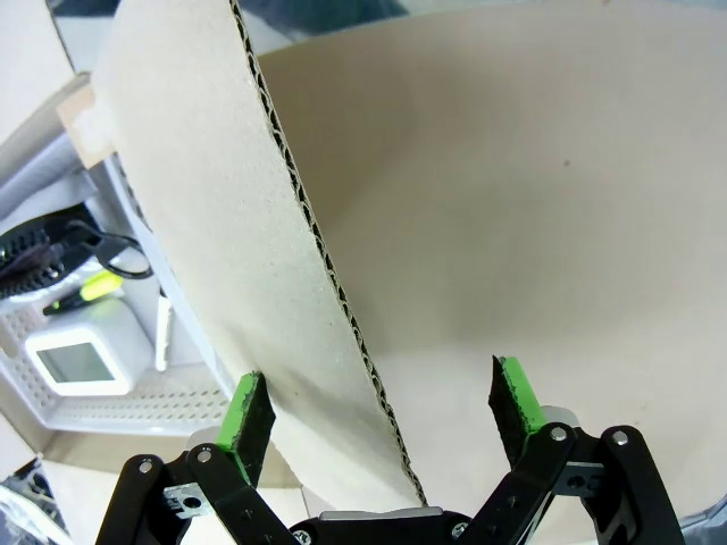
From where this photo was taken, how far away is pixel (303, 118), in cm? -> 22.4
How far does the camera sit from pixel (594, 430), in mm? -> 309
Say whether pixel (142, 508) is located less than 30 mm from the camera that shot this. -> no
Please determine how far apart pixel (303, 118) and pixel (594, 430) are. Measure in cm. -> 34.1
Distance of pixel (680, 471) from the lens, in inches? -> 12.9
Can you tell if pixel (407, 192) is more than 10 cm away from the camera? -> yes
